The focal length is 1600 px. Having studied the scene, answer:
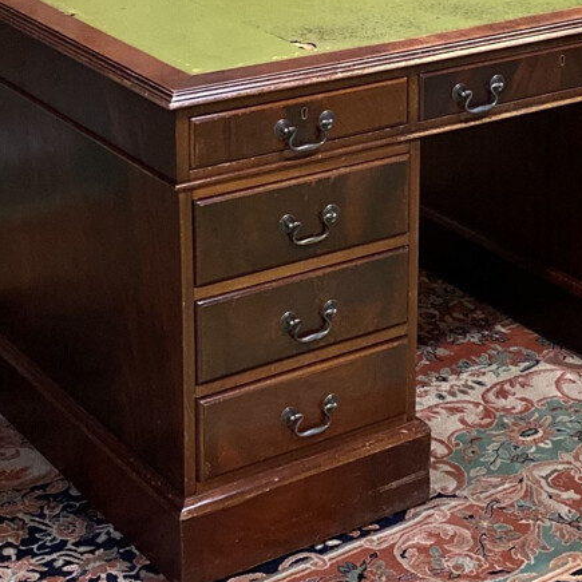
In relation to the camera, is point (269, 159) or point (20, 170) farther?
point (20, 170)

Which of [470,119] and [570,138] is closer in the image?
[470,119]

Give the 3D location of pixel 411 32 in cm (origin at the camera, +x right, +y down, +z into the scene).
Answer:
(22, -47, 287)

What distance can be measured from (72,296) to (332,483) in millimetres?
608

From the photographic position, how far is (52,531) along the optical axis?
3.02 metres

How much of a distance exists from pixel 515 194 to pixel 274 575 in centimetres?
128

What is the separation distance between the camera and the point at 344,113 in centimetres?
271

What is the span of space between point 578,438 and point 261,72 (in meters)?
1.18

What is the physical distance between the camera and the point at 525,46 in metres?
2.90

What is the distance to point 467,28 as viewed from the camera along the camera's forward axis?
114 inches

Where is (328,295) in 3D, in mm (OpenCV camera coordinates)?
(66, 7, 2824)

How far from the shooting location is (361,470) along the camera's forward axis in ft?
9.75

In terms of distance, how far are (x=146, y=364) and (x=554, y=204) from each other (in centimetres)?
124

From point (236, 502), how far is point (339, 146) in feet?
2.13

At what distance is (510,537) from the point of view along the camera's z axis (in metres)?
2.98

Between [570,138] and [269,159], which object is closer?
[269,159]

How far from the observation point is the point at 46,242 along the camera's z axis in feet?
10.2

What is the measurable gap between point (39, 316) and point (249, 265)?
688 mm

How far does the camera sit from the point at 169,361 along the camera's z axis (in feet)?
8.97

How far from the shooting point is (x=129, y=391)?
9.55ft

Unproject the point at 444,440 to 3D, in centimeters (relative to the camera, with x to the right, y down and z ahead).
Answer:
(32, 31, 334)
